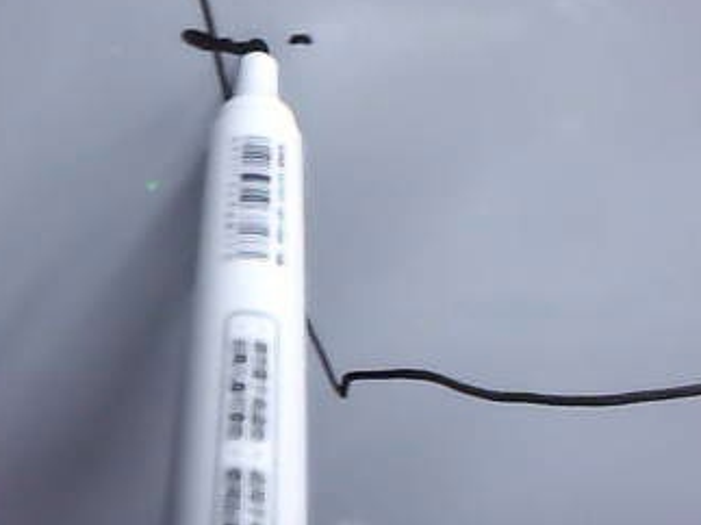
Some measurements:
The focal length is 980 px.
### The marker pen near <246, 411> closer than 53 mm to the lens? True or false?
false

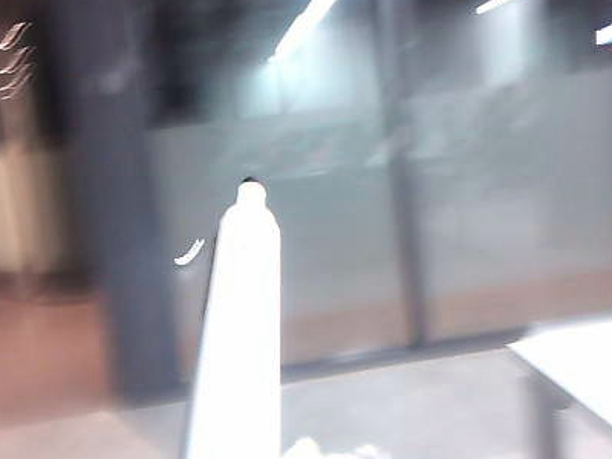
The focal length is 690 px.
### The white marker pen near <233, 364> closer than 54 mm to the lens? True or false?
false

